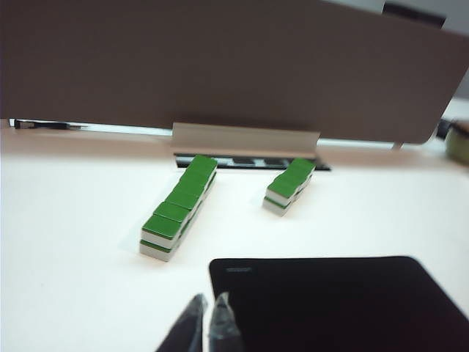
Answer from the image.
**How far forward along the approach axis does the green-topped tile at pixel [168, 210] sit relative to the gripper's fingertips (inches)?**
12.8

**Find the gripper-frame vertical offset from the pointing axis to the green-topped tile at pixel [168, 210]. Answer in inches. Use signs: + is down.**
7.6

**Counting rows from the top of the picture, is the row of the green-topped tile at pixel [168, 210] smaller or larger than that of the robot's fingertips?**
smaller

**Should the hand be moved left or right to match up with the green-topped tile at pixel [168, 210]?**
left

